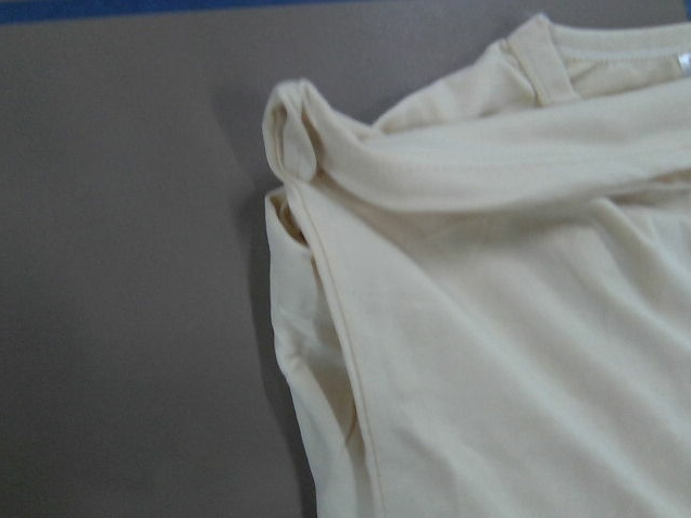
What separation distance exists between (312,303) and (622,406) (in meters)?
0.138

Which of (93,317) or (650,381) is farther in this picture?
(650,381)

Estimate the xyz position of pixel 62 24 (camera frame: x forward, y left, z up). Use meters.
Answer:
(0.201, 0.113, 0.093)

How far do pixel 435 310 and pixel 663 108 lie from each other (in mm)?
147

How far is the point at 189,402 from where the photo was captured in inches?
7.43

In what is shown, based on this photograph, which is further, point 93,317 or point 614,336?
point 614,336

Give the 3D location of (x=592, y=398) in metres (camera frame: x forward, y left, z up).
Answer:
(0.211, -0.103, -0.058)

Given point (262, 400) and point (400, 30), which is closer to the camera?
point (262, 400)

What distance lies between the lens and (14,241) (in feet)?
0.613

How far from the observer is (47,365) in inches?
7.21

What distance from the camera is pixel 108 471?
0.596ft

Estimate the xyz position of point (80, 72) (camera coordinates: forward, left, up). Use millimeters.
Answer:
(199, 104, 74)

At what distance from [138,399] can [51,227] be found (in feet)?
0.237

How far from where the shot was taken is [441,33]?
0.225m

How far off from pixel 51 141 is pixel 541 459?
0.750 ft

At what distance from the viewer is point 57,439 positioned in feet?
0.592

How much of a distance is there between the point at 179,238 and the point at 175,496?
0.096 m

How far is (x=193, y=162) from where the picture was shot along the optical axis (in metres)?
0.201

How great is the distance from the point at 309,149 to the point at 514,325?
0.110 metres

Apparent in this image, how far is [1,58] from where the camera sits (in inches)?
7.69

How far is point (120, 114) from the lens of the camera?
0.653ft
